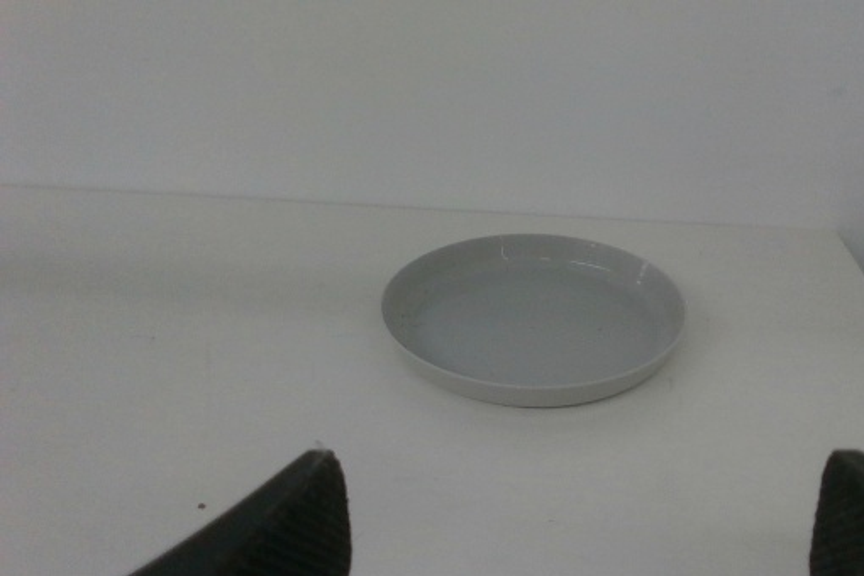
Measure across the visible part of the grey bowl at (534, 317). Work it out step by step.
Actual span ≈ 17.9 cm
Edge pixels: (383, 321), (685, 321)
Span in pixels = 685 - 383 = 302 px
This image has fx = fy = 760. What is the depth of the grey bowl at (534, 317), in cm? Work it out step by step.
Depth = focal length · actual span / span in pixels = 760 · 17.9 / 302 = 45.0 cm
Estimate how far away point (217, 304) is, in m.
0.487
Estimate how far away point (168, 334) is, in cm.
45.3
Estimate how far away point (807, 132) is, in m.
0.586
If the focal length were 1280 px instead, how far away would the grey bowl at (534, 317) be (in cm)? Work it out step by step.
Depth = focal length · actual span / span in pixels = 1280 · 17.9 / 302 = 75.9 cm
